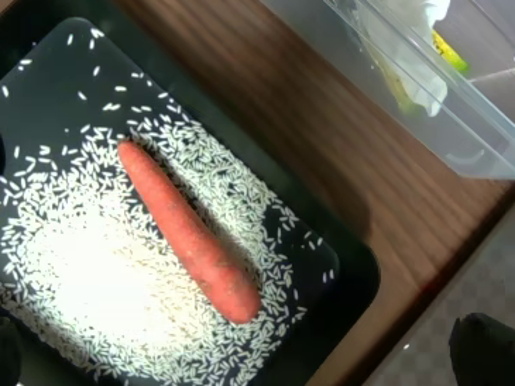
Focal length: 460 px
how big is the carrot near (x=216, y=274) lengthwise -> roughly 14 centimetres
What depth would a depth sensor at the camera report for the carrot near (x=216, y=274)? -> roughly 28 centimetres
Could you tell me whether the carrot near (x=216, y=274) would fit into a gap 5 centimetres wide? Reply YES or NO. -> YES
